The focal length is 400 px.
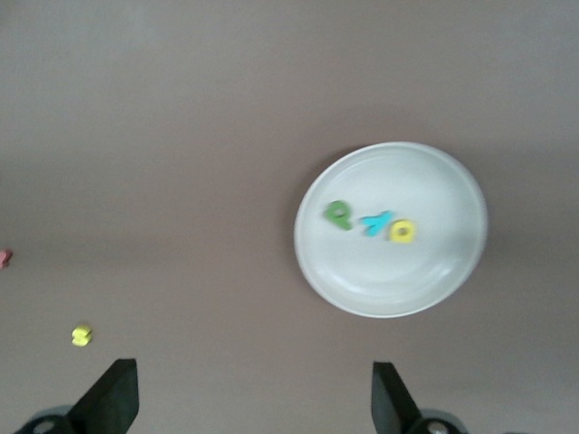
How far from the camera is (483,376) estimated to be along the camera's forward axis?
502 millimetres

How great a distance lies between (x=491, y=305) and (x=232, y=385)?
1.124ft

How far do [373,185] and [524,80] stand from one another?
0.176 meters

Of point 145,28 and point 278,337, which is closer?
point 145,28

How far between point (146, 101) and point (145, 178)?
83mm

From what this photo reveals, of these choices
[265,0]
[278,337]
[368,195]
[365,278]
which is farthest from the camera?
[278,337]

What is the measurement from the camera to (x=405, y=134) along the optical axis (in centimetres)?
41.4

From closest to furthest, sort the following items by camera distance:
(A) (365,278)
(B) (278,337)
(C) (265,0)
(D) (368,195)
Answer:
(C) (265,0), (D) (368,195), (A) (365,278), (B) (278,337)

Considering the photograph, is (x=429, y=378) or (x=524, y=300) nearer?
(x=524, y=300)

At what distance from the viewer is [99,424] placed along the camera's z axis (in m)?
0.117

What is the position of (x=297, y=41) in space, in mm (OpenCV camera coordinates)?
(7, -170, 390)

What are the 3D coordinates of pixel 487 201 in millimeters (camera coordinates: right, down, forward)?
(214, -17, 432)

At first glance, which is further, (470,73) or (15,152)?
(15,152)

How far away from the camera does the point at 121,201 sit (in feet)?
1.478

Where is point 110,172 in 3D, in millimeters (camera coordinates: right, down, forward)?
(-199, -49, 440)

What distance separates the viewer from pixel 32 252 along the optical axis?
0.477 m

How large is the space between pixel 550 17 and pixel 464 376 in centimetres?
41.2

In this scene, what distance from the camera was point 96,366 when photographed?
20.73 inches

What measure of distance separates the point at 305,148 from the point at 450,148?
151 mm

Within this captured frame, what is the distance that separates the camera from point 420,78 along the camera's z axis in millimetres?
396

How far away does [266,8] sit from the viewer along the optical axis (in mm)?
382

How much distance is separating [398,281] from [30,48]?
18.29 inches

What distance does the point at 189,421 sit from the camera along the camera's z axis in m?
0.549
